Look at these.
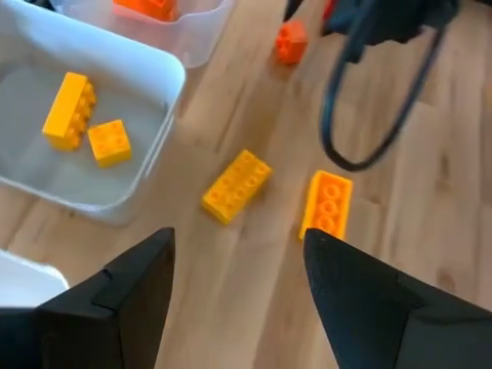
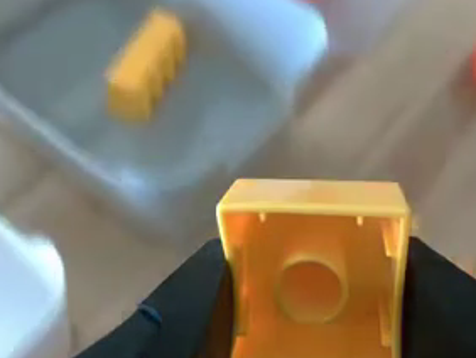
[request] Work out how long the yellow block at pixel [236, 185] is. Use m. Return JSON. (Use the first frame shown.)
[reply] {"estimate_m": 0.066}
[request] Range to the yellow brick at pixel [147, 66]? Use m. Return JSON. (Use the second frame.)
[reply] {"estimate_m": 0.319}
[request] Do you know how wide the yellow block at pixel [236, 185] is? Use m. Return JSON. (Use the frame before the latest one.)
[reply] {"estimate_m": 0.035}
